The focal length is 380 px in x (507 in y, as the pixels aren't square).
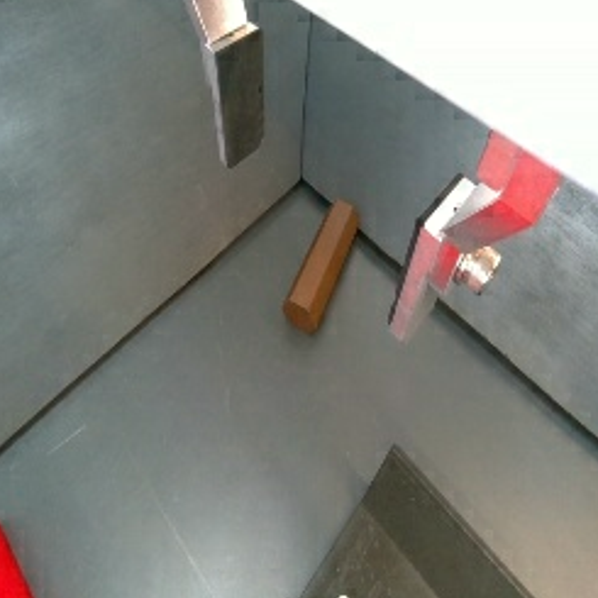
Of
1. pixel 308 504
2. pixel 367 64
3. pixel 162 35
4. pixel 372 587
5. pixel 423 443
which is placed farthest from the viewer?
pixel 367 64

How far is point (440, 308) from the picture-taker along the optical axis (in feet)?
1.13

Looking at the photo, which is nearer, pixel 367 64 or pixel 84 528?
pixel 84 528

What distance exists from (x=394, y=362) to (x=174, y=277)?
0.653ft

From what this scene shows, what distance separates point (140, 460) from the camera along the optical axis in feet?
0.92

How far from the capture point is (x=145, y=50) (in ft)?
1.03

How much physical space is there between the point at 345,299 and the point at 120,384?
199 millimetres

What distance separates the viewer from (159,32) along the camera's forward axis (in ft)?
1.05

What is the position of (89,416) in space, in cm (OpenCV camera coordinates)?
(-16.5, 6.9, 29.6)

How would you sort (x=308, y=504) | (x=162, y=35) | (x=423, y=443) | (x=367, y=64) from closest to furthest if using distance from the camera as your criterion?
(x=308, y=504), (x=423, y=443), (x=162, y=35), (x=367, y=64)

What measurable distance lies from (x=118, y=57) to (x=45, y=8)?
0.05 meters

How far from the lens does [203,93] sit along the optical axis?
1.125 feet

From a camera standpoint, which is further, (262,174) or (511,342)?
(262,174)

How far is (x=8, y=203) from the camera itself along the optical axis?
0.894 feet

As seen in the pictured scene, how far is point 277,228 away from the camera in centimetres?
38.6

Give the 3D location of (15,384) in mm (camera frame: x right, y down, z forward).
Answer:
(-213, 48, 280)

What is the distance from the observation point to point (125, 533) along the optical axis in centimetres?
25.8

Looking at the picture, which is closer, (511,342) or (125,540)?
(125,540)

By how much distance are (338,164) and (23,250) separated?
10.91 inches

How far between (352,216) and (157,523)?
249 mm

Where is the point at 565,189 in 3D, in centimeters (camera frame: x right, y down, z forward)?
(20.3, -6.3, 29.3)

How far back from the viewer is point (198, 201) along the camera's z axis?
13.66 inches

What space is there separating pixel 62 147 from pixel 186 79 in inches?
4.39
